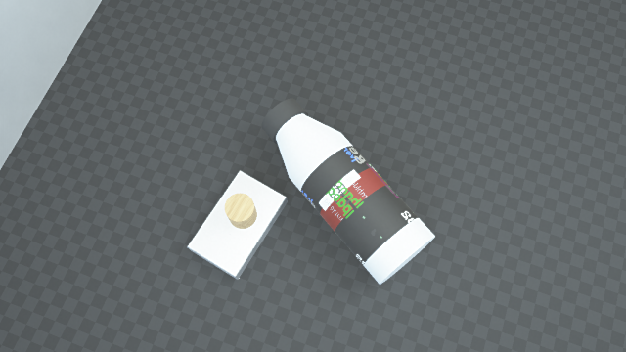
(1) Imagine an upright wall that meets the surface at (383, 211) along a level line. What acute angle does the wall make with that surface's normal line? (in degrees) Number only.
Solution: 8
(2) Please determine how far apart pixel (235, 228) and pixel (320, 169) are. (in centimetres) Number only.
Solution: 7.0
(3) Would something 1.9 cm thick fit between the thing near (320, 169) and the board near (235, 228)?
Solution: No.
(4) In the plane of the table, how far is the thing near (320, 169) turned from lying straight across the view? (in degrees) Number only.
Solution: 51
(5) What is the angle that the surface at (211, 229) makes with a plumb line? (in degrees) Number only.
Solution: 90
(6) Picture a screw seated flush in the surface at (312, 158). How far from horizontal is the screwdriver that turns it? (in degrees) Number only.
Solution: 69
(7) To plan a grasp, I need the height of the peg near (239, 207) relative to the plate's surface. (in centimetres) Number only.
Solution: 1.8
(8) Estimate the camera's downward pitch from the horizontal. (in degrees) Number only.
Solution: 70
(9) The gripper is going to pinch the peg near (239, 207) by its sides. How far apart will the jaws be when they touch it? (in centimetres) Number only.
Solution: 1.9
